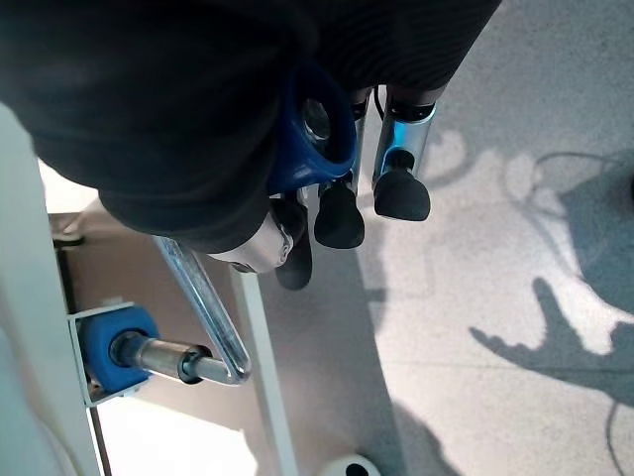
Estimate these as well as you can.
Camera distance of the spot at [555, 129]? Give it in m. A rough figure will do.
about 0.38 meters
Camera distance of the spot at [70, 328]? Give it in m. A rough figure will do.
about 0.19 meters
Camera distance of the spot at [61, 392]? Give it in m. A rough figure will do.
about 0.17 meters
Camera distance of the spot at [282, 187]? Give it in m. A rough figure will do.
about 0.09 meters
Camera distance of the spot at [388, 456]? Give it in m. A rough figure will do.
about 0.58 meters
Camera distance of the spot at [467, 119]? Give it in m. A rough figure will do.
about 0.44 meters
